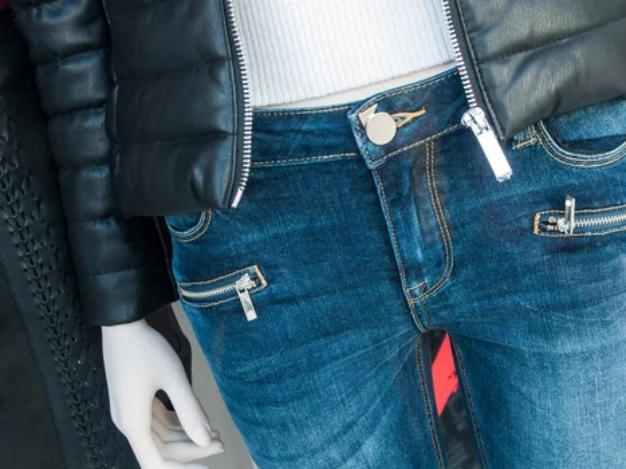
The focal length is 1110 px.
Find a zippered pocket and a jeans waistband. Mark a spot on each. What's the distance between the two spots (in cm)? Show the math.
Zippered pocket: at (594, 217), depth ≈ 76.8 cm
Jeans waistband: at (351, 129), depth ≈ 75.3 cm
Difference in the image plane ≈ 17.7 cm
Depth difference = 76.8 - 75.3 = 1.5 cm
Total distance = √(difference in the image plane² + depth difference²) = √(17.7² + 1.5²) = 17.8 cm
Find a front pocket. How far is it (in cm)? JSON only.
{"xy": [589, 134], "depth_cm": 77.3}
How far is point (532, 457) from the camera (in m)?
0.856
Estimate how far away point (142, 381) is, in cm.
87.0
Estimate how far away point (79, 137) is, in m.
0.835
